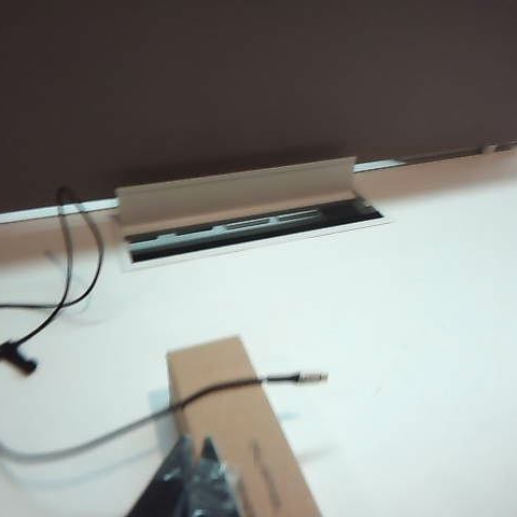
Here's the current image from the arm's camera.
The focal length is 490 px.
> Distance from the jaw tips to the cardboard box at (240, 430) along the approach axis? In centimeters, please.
18.7 centimeters
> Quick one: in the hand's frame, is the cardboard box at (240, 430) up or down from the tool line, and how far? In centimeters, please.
20.2 centimeters down
